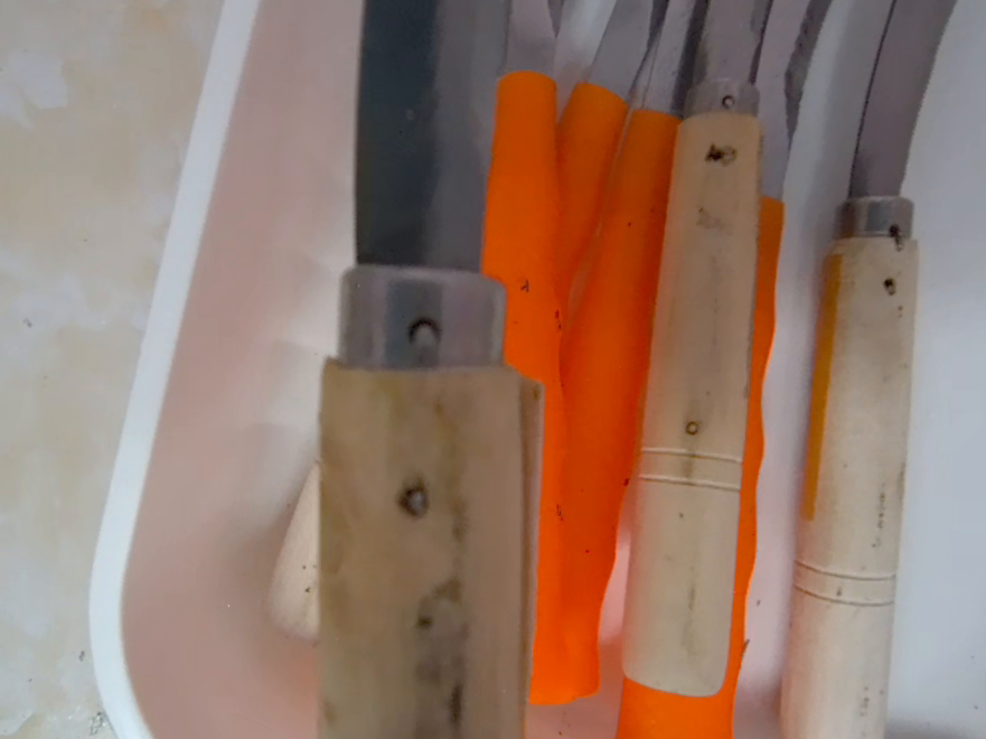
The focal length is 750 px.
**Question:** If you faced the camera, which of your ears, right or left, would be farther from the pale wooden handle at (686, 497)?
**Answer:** right

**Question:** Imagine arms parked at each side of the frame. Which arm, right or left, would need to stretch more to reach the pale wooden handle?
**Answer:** left

